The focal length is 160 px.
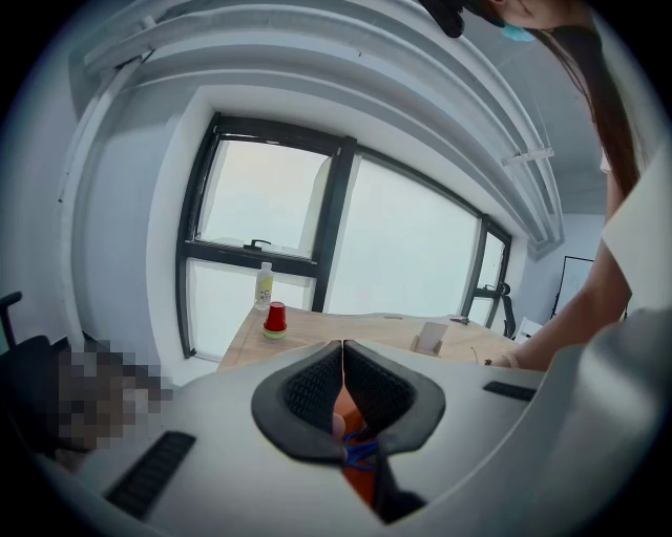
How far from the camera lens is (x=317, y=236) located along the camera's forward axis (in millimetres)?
961

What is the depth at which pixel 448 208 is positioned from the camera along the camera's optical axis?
1249 mm

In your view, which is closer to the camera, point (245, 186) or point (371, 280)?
point (245, 186)

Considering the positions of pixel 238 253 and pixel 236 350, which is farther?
pixel 238 253

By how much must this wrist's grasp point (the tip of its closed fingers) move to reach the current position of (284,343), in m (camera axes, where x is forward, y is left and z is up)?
(0.323, 0.169, -0.176)

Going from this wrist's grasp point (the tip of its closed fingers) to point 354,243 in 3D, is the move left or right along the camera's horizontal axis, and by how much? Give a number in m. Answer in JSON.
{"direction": "right", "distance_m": 0.104}

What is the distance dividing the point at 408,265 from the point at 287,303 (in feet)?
3.16

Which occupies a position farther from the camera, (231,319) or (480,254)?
(480,254)

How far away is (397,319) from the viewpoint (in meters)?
0.80

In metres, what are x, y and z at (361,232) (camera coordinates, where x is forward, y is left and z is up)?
(1.068, -0.164, 0.238)

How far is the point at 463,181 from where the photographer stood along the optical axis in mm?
958

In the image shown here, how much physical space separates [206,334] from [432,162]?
6.533ft

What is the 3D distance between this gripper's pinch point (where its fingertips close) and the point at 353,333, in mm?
513

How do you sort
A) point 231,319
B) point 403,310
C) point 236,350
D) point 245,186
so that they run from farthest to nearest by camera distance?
point 403,310, point 231,319, point 245,186, point 236,350

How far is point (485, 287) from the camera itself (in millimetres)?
1590

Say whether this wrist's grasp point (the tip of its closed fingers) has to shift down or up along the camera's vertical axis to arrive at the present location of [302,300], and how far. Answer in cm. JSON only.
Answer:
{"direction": "down", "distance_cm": 17.2}

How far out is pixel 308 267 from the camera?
37.80 inches

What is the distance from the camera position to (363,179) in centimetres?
101.3

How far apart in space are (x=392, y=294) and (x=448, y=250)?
2.396 feet

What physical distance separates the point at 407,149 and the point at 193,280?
1625mm

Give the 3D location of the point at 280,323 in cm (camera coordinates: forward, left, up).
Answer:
(45.2, 17.3, -17.3)

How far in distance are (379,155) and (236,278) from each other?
4.149ft

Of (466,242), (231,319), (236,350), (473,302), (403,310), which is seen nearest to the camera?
(236,350)

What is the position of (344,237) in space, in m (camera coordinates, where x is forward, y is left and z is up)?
(1.046, -0.047, 0.196)

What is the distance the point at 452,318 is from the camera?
91.2 centimetres

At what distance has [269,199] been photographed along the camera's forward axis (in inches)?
35.30

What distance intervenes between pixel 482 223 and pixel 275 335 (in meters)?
2.14
